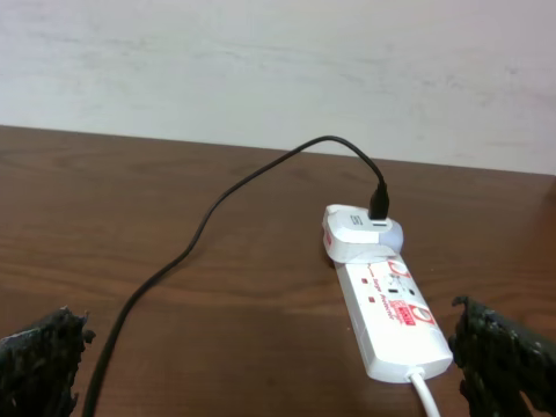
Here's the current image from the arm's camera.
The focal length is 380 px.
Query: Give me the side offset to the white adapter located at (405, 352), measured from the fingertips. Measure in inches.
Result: 4.1in right
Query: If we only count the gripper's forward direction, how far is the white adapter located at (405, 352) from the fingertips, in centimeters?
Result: about 13.1cm
